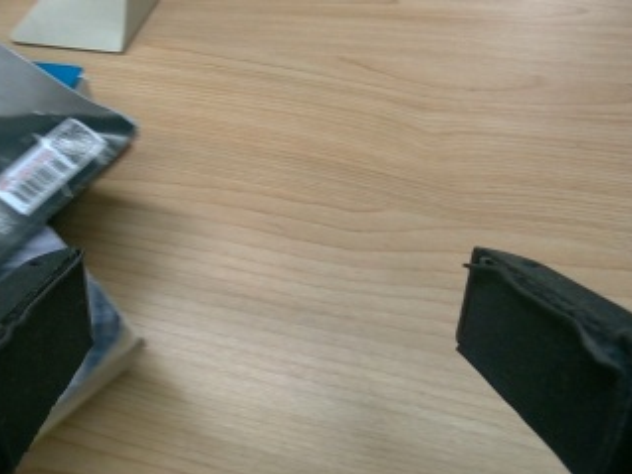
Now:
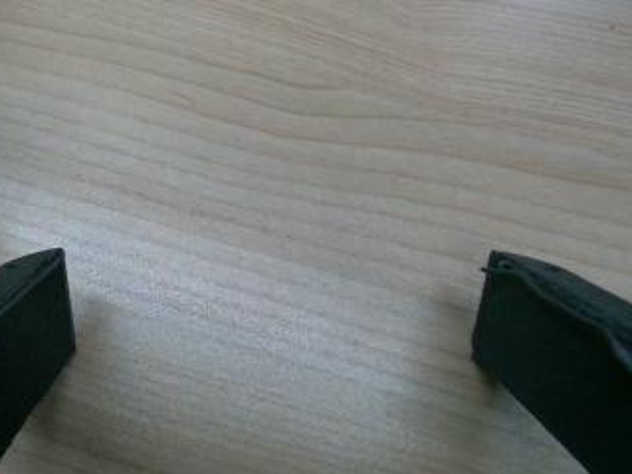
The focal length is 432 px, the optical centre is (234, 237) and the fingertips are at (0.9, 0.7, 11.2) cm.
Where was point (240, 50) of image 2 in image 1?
[310, 187]
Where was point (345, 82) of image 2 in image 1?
[388, 205]
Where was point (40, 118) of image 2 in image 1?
[180, 249]
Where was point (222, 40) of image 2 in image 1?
[296, 181]
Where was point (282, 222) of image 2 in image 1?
[360, 312]
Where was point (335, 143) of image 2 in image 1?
[388, 251]
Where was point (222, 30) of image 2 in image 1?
[295, 174]
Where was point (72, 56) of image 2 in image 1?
[193, 202]
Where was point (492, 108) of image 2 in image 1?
[497, 214]
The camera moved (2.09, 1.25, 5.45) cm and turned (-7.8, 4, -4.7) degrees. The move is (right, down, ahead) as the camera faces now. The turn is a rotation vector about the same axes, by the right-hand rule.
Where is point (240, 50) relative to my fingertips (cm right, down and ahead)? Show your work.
In image 1: (310, 187)
Lens distortion: small
Without the rotation = (310, 187) rotated by (7.8, -4, 4.7) degrees = (287, 132)
Disparity in y = 132 - 50 = 82 px
Pixels from centre = 132 - 237 = -105 px
Depth = (focal length · move down - pixels from centre · move ahead) / disparity = (432 · 1.25 - (-105) · 5.45) / 82 = (540 - (-572.25)) / 82 = 1112.25 / 82 = 13.6 cm
Right of the camera = (x - centre x) · depth / focal length = (240 - 234) · 13.6 / 432 = 0.2 cm
Down from the camera = (y - centre y) · depth / focal length = (50 - 237) · 13.6 / 432 = -5.9 cm
Offset = (right, down, depth) - fingertips = (0.2, -5.9, 13.6) - (0.9, 0.7, 11.2) = (-0.7, -6.6, 2.4) cm
Between the fingers? no
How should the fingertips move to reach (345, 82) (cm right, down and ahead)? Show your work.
In image 1: (388, 205)
Lens distortion: small
Without the rotation = (388, 205) rotated by (7.8, -4, 4.7) degrees = (362, 158)
Disparity in y = 158 - 82 = 76 px
Pixels from centre = 158 - 237 = -79 px
Depth = (focal length · move down - pixels from centre · move ahead) / disparity = (432 · 1.25 - (-79) · 5.45) / 76 = (540 - (-430.55)) / 76 = 970.55 / 76 = 12.8 cm
Right of the camera = (x - centre x) · depth / focal length = (345 - 234) · 12.8 / 432 = 3.3 cm
Down from the camera = (y - centre y) · depth / focal length = (82 - 237) · 12.8 / 432 = -4.6 cm
Offset = (right, down, depth) - fingertips = (3.3, -4.6, 12.8) - (0.9, 0.7, 11.2) = (2.4, -5.3, 1.6) cm
Between the fingers? no
